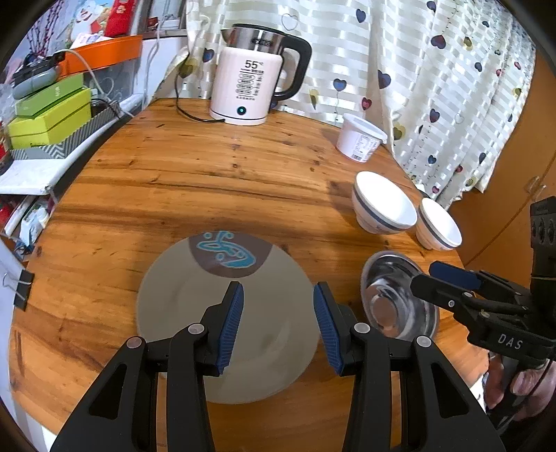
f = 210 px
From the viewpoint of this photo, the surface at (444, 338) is two hundred fourteen millimetres away.
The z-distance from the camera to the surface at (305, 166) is three hundred eighty-two millimetres.
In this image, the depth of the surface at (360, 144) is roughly four hundred twenty-six millimetres.
